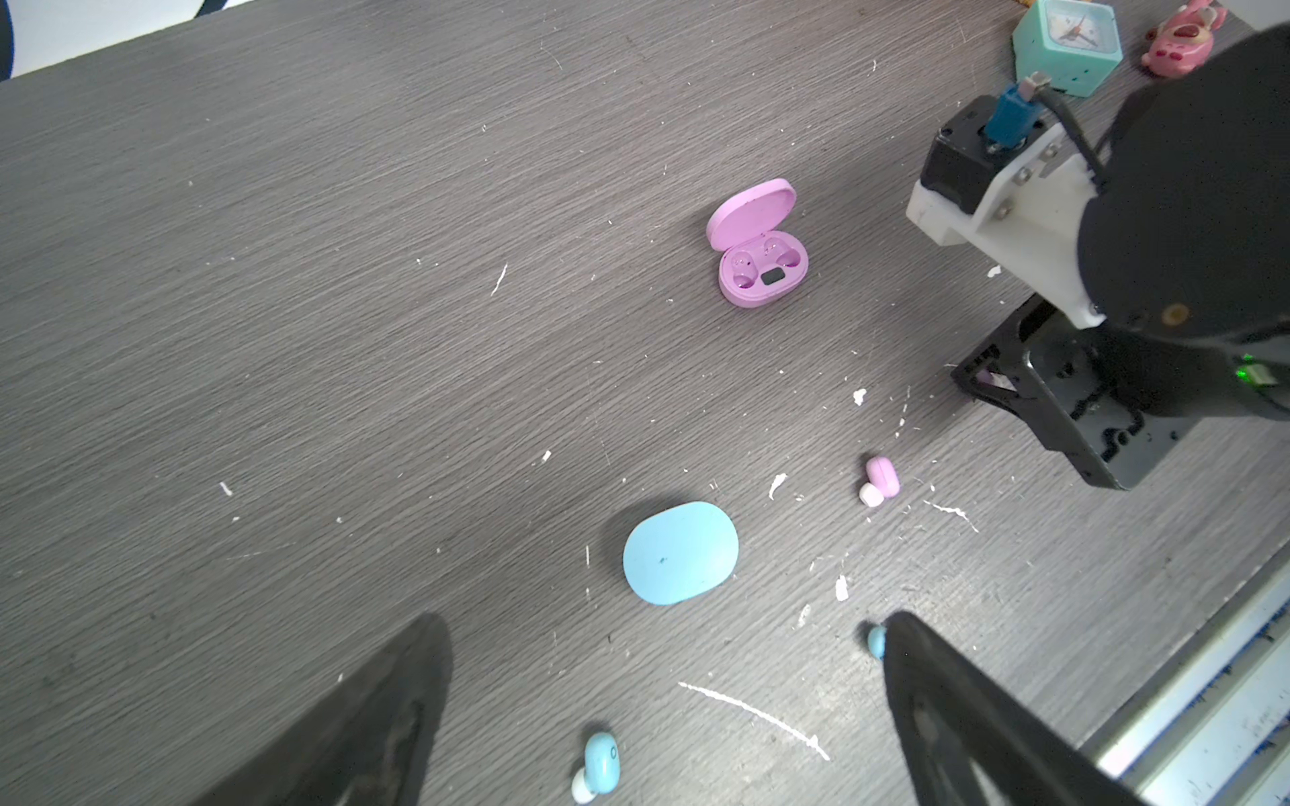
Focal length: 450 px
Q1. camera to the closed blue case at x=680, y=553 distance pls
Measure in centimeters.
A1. 22.1 cm from the camera.

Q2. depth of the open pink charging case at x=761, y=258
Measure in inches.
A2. The depth is 11.2 in.

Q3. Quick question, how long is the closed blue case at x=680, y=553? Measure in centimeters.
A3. Roughly 5.8 cm at its longest.

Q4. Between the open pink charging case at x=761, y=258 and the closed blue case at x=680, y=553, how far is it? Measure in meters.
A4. It's about 0.173 m.

